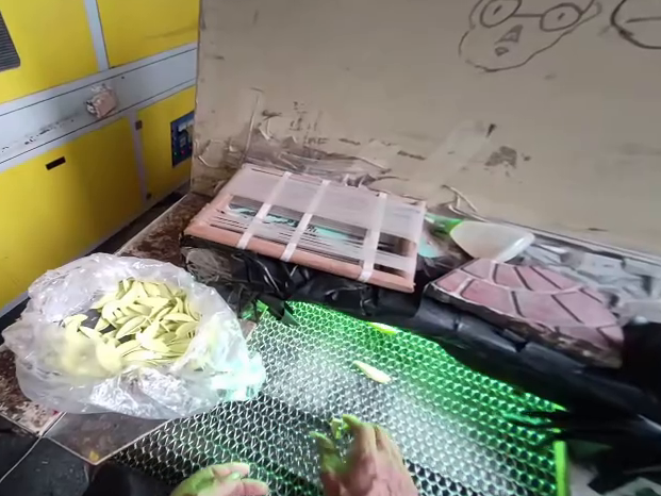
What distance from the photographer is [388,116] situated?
1.761 feet

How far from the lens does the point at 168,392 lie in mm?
327

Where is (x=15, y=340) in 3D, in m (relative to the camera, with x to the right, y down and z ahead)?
(-0.376, 0.151, 0.299)

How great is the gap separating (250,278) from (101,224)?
3.868 feet

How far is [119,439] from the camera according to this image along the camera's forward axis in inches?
12.87

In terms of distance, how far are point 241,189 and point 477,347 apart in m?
0.41

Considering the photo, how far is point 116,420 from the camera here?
339 millimetres

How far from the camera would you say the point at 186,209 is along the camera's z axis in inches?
26.47

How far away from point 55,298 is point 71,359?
0.373 ft

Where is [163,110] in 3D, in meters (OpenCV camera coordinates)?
(-0.661, -0.753, 1.283)

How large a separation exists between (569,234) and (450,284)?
0.804 feet

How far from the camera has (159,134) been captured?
4.467 ft

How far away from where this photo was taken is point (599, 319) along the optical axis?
515mm

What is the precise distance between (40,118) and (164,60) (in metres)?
0.59

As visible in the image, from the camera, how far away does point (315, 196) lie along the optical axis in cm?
55.7

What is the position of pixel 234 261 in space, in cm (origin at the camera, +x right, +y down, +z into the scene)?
(-12.9, 2.4, 45.3)

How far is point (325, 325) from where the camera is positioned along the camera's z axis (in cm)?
60.6

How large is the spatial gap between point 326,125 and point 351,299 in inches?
13.52
